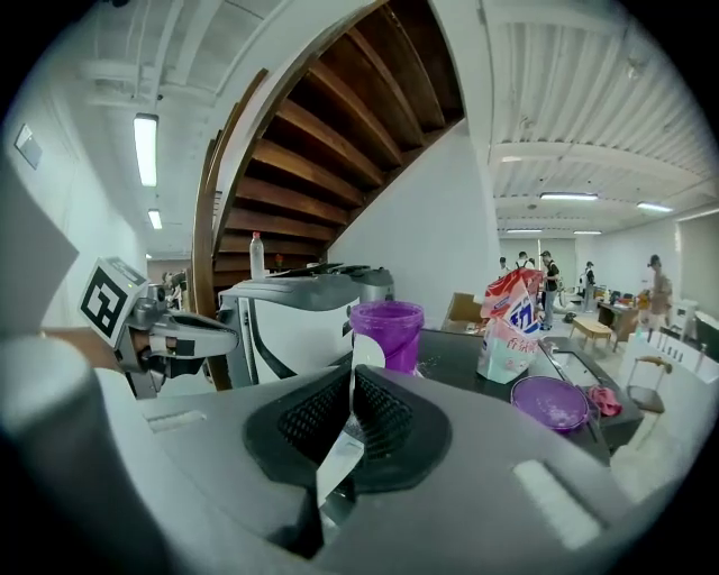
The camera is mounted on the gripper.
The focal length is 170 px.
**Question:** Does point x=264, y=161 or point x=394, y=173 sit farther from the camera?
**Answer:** point x=394, y=173

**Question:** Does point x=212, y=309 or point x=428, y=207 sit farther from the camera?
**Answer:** point x=428, y=207

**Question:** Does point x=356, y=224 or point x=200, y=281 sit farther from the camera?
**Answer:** point x=356, y=224

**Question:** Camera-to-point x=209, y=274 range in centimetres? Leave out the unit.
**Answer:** 112.1

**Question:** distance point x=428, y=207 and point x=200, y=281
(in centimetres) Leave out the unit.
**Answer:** 203.0

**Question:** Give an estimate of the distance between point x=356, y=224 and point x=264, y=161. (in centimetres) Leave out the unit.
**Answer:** 111.1

